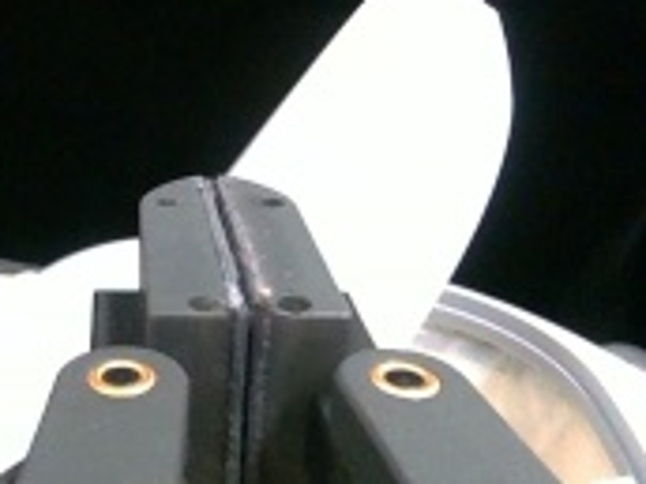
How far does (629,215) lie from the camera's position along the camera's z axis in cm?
145.9

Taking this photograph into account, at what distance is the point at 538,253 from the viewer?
1.493 m

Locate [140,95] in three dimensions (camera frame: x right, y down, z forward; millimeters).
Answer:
(-301, -243, 1317)

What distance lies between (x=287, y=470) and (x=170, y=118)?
4.255ft

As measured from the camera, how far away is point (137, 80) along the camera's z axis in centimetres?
130.1

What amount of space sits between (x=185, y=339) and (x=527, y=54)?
1299mm

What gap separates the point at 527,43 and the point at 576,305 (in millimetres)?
493

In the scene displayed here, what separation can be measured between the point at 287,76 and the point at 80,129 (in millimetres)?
362

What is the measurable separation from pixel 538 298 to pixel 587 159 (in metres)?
0.270

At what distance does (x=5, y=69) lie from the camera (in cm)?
128.1

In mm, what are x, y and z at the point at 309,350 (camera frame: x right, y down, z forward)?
(-2, 11, 86)

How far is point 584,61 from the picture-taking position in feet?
4.336

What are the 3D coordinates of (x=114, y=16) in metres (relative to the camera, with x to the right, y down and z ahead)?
(-0.328, -0.358, 1.243)

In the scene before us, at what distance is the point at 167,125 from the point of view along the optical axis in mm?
1345

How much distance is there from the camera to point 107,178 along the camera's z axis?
1398mm

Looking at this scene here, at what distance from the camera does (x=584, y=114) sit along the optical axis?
4.478 feet

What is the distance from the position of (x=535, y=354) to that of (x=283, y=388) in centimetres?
19.6

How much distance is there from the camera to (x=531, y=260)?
150.2cm
